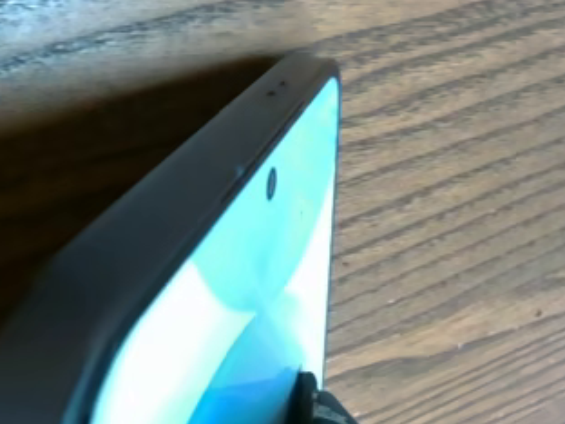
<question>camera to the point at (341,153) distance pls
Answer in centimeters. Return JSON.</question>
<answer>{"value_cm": 10.6}</answer>
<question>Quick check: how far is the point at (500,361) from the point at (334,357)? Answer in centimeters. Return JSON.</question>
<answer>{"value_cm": 6.9}</answer>
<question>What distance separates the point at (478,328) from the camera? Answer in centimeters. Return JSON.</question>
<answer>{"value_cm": 16.0}</answer>
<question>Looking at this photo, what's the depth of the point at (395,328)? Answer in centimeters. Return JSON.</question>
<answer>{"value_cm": 13.8}</answer>
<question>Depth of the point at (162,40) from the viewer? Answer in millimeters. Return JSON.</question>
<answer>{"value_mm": 79}</answer>
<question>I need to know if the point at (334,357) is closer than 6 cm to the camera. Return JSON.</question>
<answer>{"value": false}</answer>
